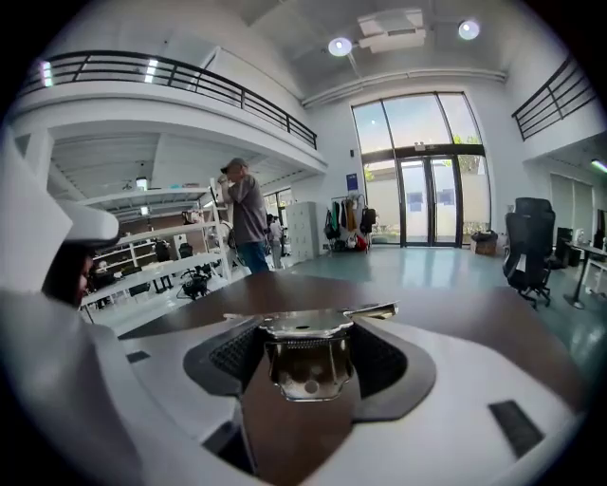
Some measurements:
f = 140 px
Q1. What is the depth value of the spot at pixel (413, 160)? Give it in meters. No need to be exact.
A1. 2.9 meters

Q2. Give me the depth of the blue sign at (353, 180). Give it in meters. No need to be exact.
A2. 3.7 meters

